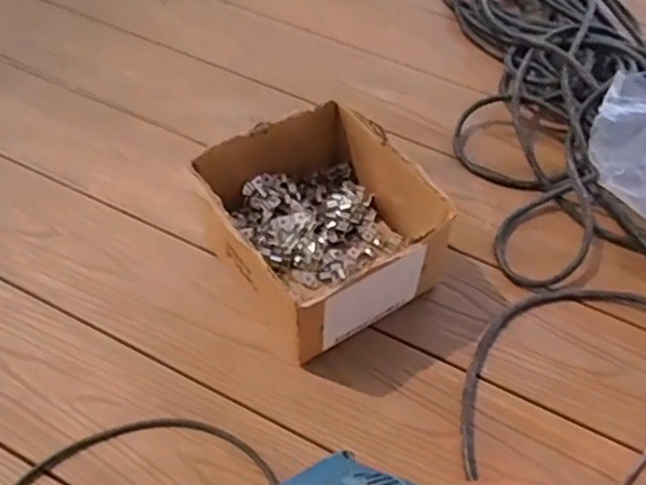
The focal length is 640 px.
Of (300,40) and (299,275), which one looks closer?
(299,275)

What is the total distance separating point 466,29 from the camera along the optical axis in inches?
39.27

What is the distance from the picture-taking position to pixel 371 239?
726mm

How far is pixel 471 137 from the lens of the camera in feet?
2.810

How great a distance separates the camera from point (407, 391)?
0.638 meters

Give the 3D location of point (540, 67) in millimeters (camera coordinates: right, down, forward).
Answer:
(302, -242, 907)

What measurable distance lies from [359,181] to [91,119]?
384mm

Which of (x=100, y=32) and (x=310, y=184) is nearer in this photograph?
(x=310, y=184)

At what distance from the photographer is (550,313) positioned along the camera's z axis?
0.693 m

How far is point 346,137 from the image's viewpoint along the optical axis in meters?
0.742

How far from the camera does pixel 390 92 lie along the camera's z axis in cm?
91.8

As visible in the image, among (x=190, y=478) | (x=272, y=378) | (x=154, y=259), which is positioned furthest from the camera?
(x=154, y=259)

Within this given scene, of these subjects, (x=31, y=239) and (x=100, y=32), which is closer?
(x=31, y=239)

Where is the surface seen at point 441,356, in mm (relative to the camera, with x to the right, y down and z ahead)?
(125, 119, 664)

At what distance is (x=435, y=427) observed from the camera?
0.612 metres

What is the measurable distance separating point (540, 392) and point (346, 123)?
0.357 metres

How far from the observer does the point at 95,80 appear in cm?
93.2

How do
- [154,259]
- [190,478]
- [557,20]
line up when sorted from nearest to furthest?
[190,478]
[154,259]
[557,20]

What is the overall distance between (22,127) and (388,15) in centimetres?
56.1

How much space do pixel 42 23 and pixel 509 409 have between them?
0.871 meters

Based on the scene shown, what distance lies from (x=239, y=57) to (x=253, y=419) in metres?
0.561

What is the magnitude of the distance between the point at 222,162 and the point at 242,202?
0.068m

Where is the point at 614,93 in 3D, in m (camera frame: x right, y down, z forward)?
(0.344, -0.175, 0.764)
